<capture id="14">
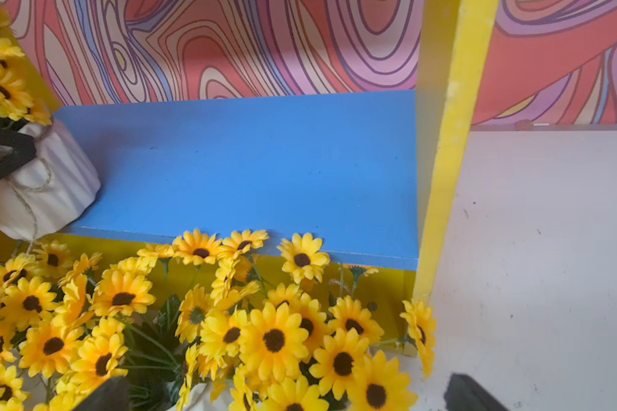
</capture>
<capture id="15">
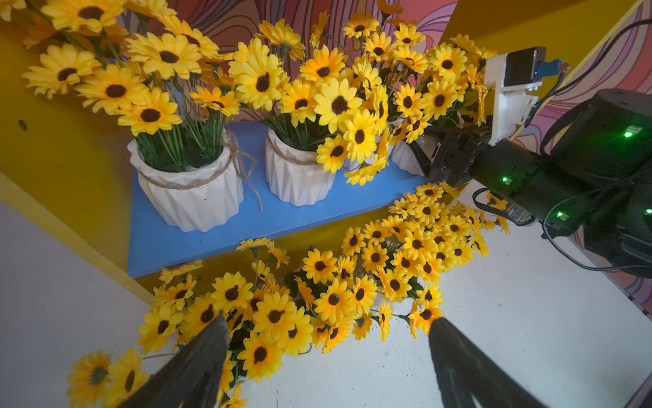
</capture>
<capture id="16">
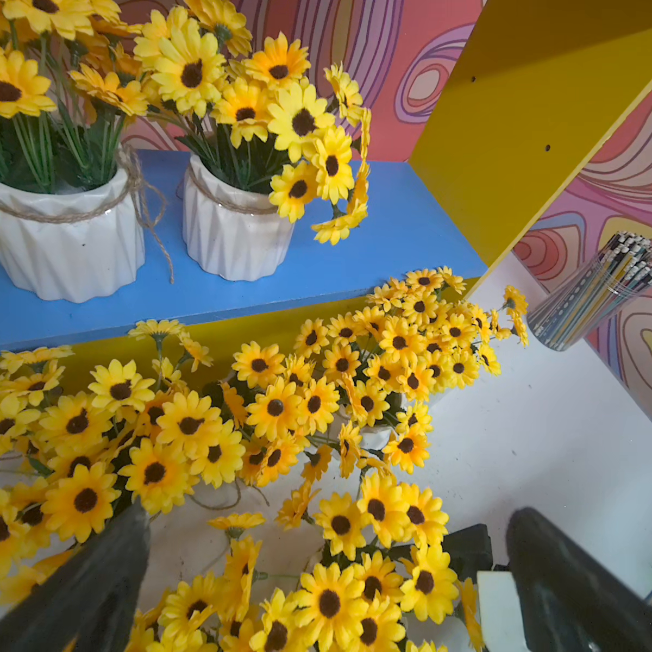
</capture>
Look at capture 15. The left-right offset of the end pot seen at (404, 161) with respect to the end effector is 4.9 in right.
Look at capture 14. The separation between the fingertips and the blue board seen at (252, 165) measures 9.5 in.
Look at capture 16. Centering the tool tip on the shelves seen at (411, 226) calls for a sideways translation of 4.1 in right.
